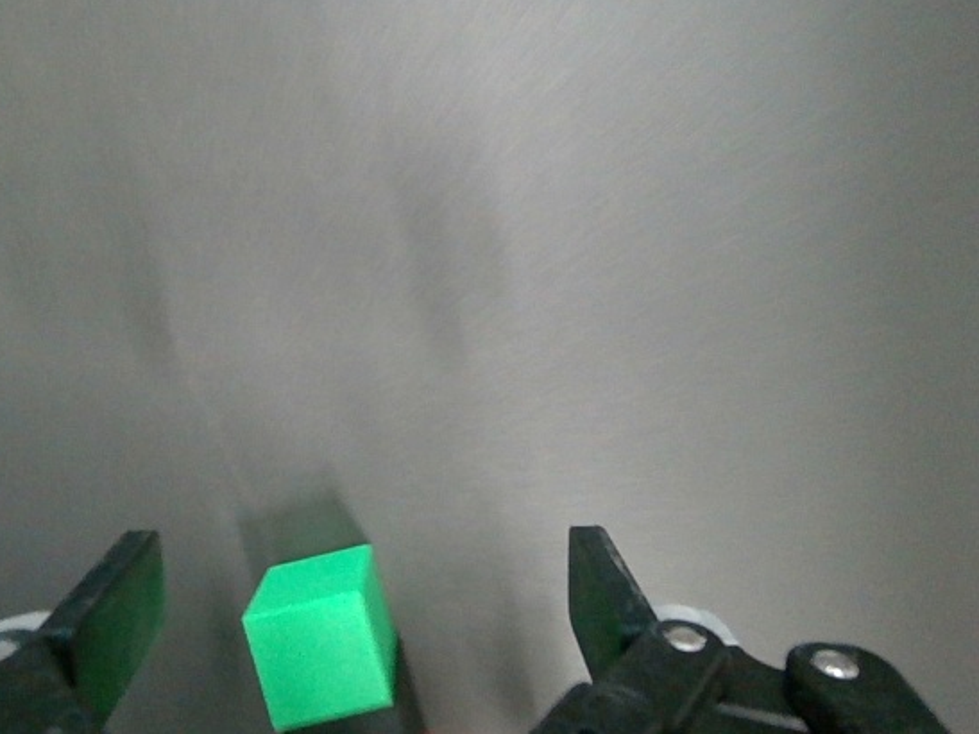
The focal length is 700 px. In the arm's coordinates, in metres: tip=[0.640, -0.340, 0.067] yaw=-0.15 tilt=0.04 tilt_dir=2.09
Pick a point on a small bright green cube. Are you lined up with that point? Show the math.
Small bright green cube: at (317, 618)
Spot straight below the gripper: (387, 483)
Gap right in the picture ~ -0.017 m
Gap up in the picture ~ -0.024 m
Picture right, in the arm's axes = (cos(yaw), sin(yaw)) = (cos(-0.15), sin(-0.15)) = (0.989, -0.149)
Picture up, in the arm's axes = (-sin(yaw), cos(yaw)) = (0.149, 0.989)
Move = gap right * picture right + gap up * picture up = -0.017 * (0.989, -0.149) + (-0.024) * (0.149, 0.989) = (-0.020, -0.021) m
Goal = tip + move = (0.640, -0.340) + (-0.020, -0.021) = (0.620, -0.361) m
Distance to move = sqrt((-0.020)**2 + (-0.021)**2) = 0.029 m
Lined up (within 0.02 m)? 0.029 >= 0.02, so no
